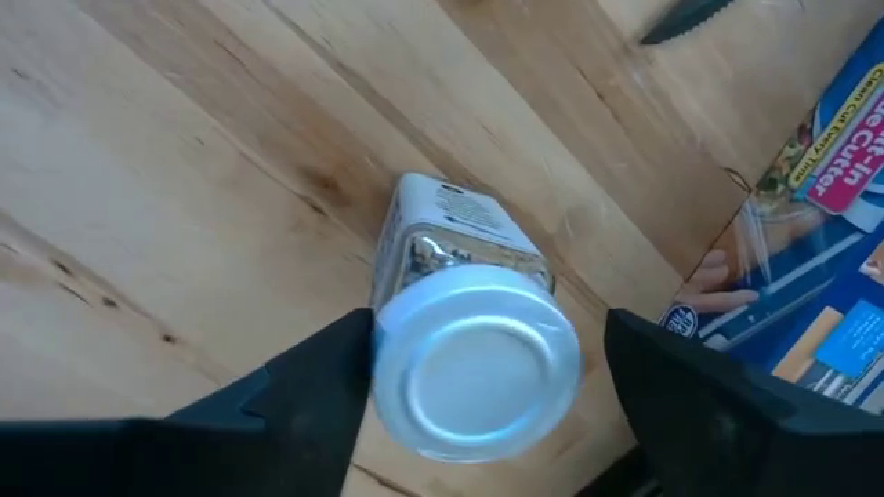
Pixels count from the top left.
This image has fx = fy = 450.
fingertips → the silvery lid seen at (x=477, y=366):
1.9 centimetres
